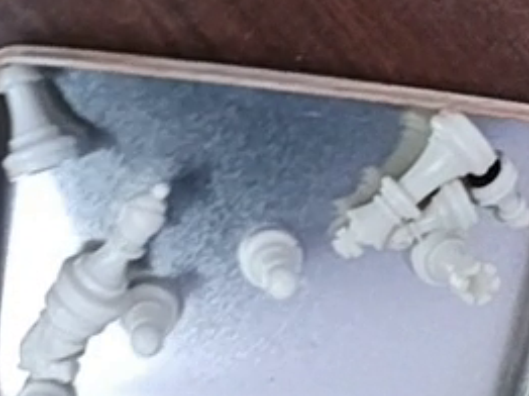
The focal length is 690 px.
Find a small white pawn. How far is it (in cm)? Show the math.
Pixel: (39, 142)
Endpoints: (9, 64), (46, 169)
Size in the image = √((46 - 9)² + (169 - 64)²) = 111 px
Actual size ≈ 2.6 cm
Distance from the camera = focal length · actual size / size in the image = 690 · 2.6 / 111 = 16.2 cm
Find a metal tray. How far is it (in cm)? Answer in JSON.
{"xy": [376, 382], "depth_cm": 18.9}
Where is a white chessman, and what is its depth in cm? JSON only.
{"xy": [93, 293], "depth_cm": 15.7}
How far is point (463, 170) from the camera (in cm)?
16.5
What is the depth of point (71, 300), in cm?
15.6
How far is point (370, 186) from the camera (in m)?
0.177
